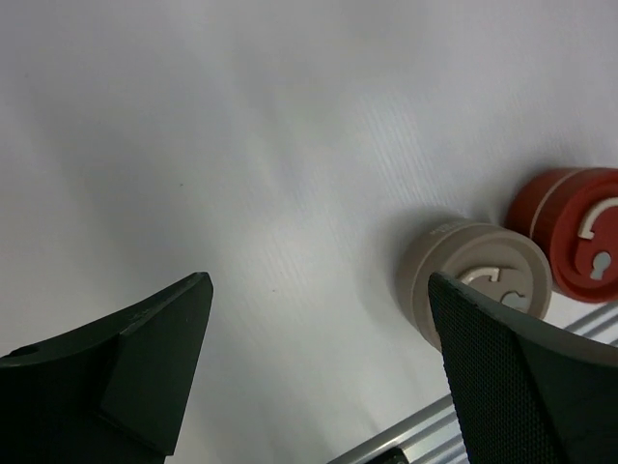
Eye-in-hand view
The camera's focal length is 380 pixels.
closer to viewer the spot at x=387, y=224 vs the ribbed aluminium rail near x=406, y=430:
The spot at x=387, y=224.
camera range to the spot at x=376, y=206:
32.6 cm.
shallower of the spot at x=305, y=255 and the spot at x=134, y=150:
The spot at x=134, y=150.
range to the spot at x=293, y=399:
34.8 cm.
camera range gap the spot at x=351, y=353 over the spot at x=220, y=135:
6.4 cm.
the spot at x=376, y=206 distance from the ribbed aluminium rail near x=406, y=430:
23.6 cm.
